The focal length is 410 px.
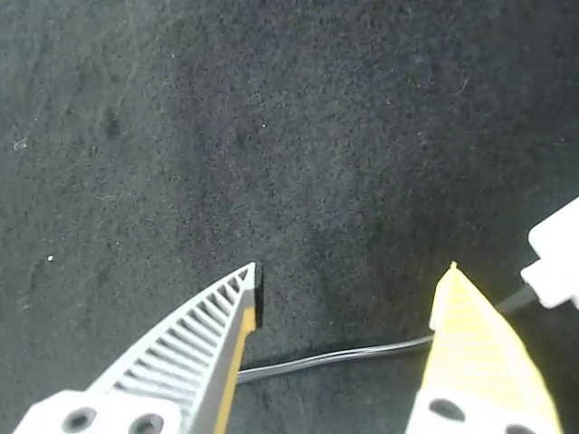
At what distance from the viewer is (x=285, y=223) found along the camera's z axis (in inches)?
5.87

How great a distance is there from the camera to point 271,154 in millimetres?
151

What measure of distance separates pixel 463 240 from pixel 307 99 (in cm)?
7.1

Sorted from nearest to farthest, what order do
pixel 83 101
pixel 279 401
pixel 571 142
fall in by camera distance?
pixel 571 142 < pixel 279 401 < pixel 83 101

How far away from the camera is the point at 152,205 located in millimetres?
166

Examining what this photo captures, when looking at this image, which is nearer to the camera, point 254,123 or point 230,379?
point 230,379

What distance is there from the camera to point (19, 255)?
186 mm

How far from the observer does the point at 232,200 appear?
0.510ft

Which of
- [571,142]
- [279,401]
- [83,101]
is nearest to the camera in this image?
[571,142]

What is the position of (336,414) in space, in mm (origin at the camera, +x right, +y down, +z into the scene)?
(20, 70, 142)

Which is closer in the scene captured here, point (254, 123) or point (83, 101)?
point (254, 123)

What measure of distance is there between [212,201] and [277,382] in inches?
2.78

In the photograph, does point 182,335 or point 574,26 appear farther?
point 574,26

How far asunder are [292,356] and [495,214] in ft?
0.272

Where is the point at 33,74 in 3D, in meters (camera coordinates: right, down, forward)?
(-0.110, -0.061, 0.185)

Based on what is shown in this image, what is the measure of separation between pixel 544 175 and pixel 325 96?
0.242 feet

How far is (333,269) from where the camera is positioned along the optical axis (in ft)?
0.471

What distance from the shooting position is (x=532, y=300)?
0.413 ft

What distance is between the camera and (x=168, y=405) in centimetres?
7.6

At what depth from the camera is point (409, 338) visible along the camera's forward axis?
0.136m

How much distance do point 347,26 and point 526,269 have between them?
0.097m

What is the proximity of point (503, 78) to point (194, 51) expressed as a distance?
0.110 meters

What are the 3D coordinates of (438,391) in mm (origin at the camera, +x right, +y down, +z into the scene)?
(29, 33, 76)
